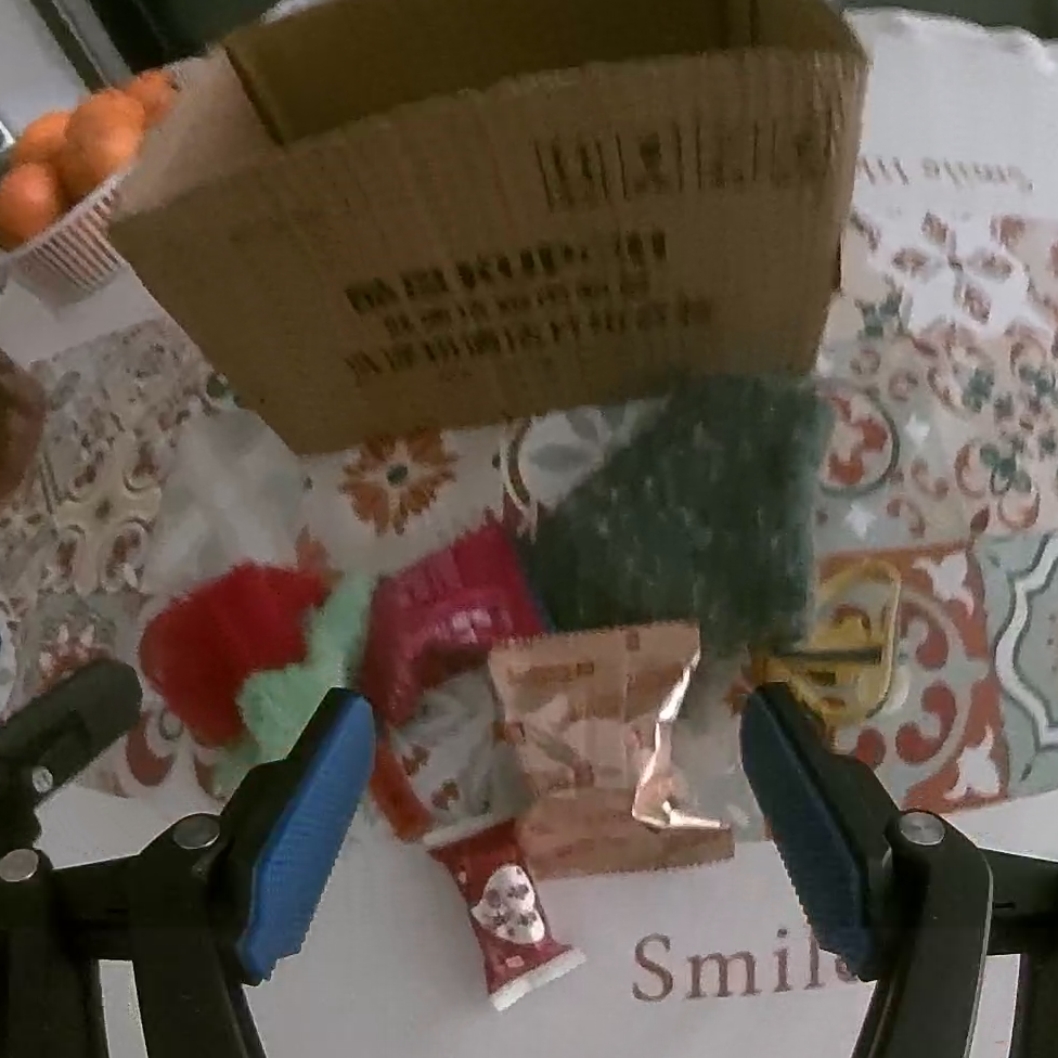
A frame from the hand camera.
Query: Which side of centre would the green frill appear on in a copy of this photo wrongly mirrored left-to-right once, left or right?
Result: Right
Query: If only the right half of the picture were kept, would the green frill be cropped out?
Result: Yes
